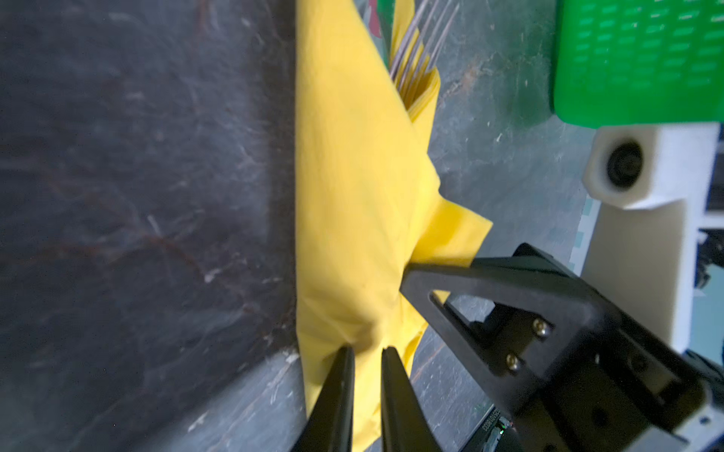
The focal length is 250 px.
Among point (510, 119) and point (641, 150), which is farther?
point (510, 119)

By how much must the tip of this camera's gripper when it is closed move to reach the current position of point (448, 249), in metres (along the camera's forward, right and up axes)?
(0.031, 0.042, 0.037)

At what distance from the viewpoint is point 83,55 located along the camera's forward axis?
5.1 cm

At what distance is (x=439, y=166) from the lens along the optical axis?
13.7 centimetres

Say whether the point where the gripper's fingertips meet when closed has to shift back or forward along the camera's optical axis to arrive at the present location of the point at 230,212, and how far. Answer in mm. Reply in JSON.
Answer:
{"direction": "back", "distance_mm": 19}

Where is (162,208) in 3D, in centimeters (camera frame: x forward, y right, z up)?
(6.5, -5.2, 0.2)

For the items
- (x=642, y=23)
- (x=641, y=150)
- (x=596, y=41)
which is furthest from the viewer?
(x=596, y=41)

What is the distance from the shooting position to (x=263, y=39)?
0.232 ft

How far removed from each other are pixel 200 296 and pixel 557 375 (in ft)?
0.48

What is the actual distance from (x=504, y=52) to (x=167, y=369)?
21.4cm

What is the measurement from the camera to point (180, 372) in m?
0.08

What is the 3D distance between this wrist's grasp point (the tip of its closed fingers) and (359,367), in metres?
0.01

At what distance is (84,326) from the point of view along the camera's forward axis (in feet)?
0.20

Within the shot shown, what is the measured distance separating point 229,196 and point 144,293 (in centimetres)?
3.1

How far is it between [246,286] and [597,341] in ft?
0.46

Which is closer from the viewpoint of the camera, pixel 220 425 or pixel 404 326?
pixel 220 425

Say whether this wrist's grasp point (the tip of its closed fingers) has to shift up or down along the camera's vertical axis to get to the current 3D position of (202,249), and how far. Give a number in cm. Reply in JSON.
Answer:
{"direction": "up", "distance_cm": 4.2}

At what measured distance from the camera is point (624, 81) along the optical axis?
0.563ft

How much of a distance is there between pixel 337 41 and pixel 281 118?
0.03 m

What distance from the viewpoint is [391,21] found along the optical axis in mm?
96

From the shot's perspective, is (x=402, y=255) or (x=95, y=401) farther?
(x=402, y=255)

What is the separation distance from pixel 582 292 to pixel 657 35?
161mm

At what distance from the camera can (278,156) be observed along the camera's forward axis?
81 mm

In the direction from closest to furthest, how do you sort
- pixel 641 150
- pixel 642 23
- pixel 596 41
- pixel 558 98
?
pixel 641 150, pixel 642 23, pixel 596 41, pixel 558 98

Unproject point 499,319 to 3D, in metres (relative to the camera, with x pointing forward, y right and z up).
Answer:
(0.136, 0.072, -0.051)

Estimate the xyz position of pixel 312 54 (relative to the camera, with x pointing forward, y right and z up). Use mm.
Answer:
(73, -15, 44)

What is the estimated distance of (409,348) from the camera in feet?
0.48
